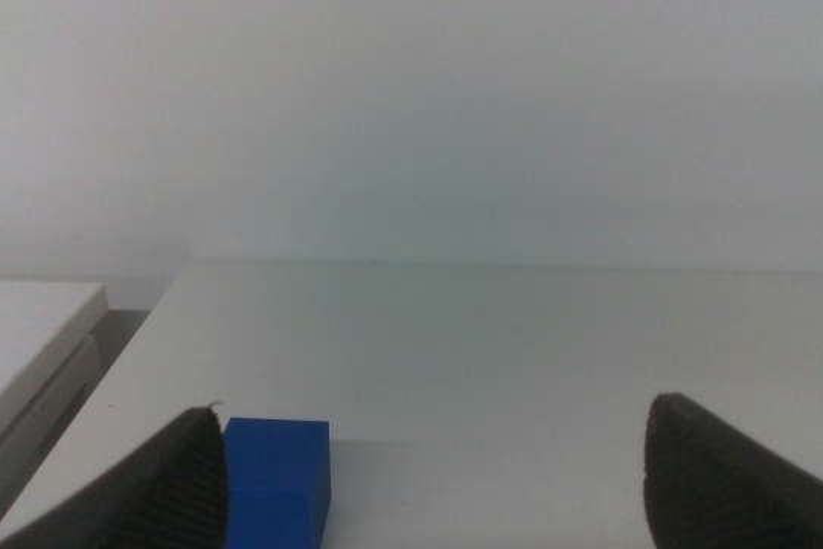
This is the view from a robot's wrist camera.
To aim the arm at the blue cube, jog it 6.4 cm left and 12.3 cm down.
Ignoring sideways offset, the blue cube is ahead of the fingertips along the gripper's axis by 16.4 cm.
